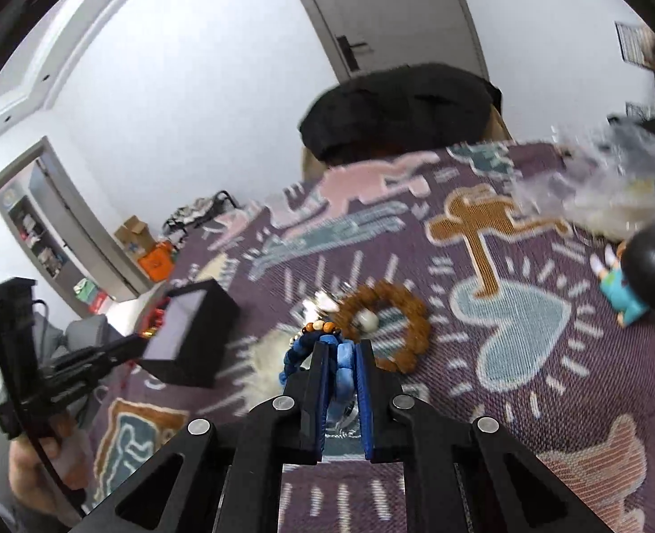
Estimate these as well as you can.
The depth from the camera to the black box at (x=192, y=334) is 259 millimetres.
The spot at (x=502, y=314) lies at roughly 197 millimetres from the camera.
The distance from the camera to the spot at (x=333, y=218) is 416 millimetres.
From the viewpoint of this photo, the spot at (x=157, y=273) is 2408 millimetres away.
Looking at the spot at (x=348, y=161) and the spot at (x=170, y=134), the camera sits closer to the spot at (x=348, y=161).
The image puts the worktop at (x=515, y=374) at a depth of 157 millimetres.
